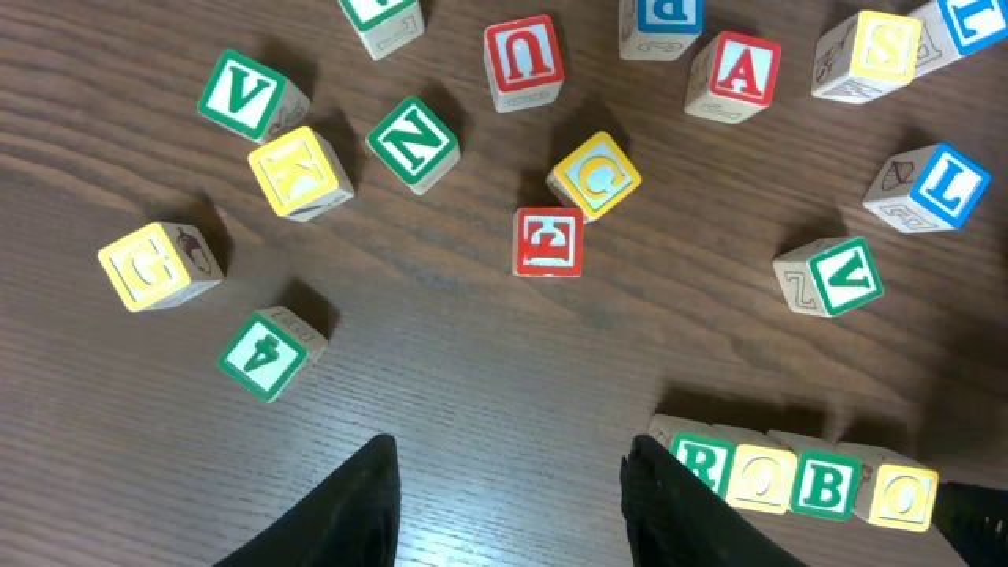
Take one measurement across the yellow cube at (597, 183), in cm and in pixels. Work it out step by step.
Physical size: about 2.9 cm
Edges: (573, 153), (615, 205)
Size in pixels = sqrt((615 - 573)^2 + (205 - 153)^2) = 67 px
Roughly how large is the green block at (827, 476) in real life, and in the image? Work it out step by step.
Physical size: about 3.1 cm
Edges: (820, 517), (832, 453)
Size in pixels = sqrt((832 - 820)^2 + (517 - 453)^2) = 65 px
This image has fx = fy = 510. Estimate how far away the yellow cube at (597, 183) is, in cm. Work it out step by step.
Depth = focal length * physical size / size in pixels = 510 * 2.9 / 67 = 22.1 cm
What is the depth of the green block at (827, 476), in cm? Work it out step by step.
Depth = focal length * physical size / size in pixels = 510 * 3.1 / 65 = 24.3 cm
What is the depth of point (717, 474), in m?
0.23
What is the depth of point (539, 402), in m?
0.26
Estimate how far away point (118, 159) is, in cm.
24.4
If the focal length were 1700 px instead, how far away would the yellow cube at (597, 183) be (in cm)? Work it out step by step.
Depth = focal length * physical size / size in pixels = 1700 * 2.9 / 67 = 73.6 cm
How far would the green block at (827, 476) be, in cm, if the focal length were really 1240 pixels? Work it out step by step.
Depth = focal length * physical size / size in pixels = 1240 * 3.1 / 65 = 59.1 cm
